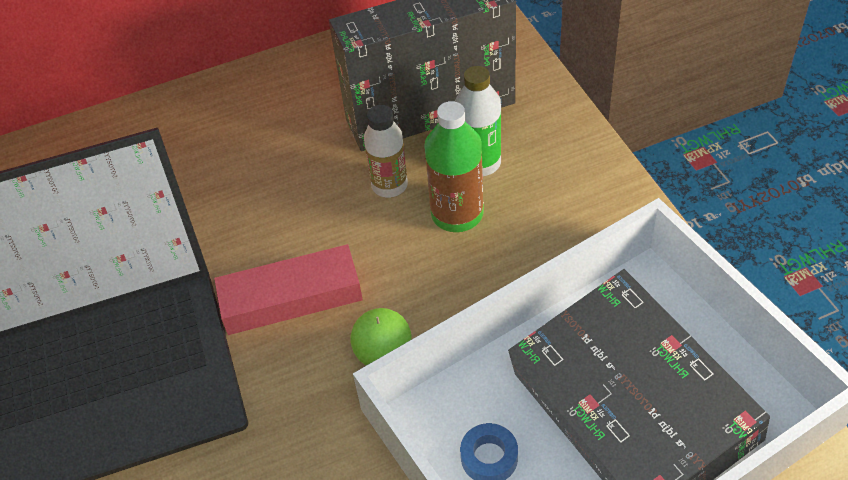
deeper object, pixel [147, 121] vs the bottle near [483, 114] ... pixel [147, 121]
sensor-to-box near [421, 57] distance ... 123.1 cm
depth at pixel [794, 13] ... 228.1 cm
distance camera to pixel [151, 270] ... 116.6 cm
distance from pixel [36, 379] to pixel [598, 346] ... 61.3 cm
distance camera to pixel [598, 346] ... 102.5 cm
depth reading for pixel [501, 181] ... 126.8 cm
